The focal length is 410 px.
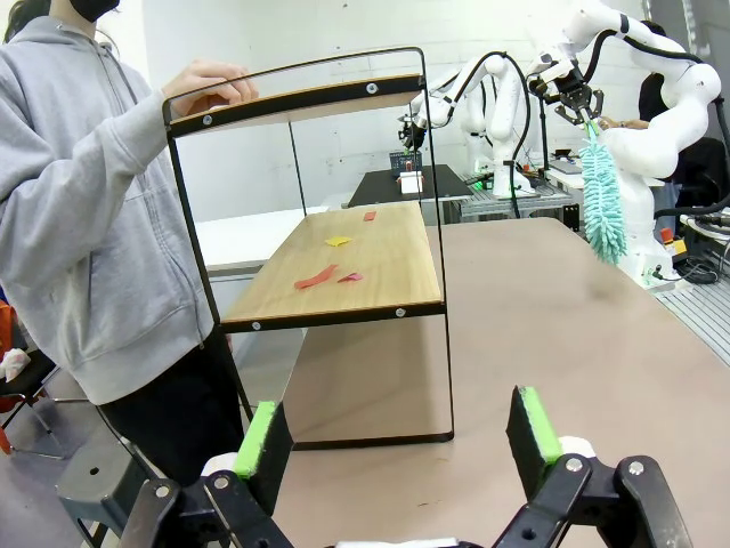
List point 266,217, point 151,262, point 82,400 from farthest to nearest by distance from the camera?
point 82,400 → point 266,217 → point 151,262

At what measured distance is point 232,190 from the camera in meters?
2.590

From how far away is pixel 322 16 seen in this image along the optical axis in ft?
9.937

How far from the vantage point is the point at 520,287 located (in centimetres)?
70.6

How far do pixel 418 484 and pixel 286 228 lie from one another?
1.072m

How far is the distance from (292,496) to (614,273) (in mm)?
681

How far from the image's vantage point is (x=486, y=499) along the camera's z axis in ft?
1.053

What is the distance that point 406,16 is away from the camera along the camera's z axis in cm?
303.2

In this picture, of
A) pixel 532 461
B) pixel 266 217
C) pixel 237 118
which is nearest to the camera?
pixel 532 461

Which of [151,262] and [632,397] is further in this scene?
[151,262]

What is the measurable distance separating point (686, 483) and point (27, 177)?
0.743 metres

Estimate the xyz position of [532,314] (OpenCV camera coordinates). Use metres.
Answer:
(0.260, 0.053, 0.610)

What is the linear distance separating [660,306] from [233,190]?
8.286ft

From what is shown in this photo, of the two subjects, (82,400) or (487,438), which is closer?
(487,438)

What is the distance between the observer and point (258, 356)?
2334 millimetres

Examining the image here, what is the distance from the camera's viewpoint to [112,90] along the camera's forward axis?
48.5 centimetres

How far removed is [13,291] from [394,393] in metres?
0.500

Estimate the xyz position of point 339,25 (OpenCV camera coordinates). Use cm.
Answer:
(-22.5, -217.4, 306.5)

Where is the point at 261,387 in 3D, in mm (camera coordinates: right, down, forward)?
(-535, 550, 2036)

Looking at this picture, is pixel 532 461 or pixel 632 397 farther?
pixel 632 397

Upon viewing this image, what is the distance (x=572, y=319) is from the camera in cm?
58.0

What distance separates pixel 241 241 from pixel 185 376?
2.295 ft

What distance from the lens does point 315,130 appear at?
133.97 inches
